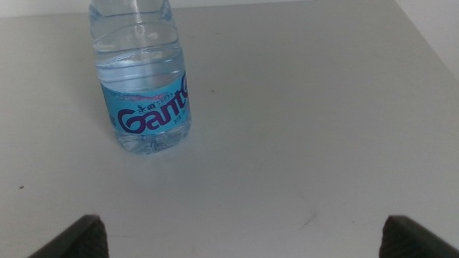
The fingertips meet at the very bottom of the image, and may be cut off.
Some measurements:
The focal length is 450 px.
**In image terms, is the bottle near (133, 28) left of the end effector?**
Yes

**Approach-axis distance from fingertips to the bottle near (133, 28), please. [cm]**
21.6 cm

**wrist view, fingers at the bottle near (133, 28), up or down?**
Up

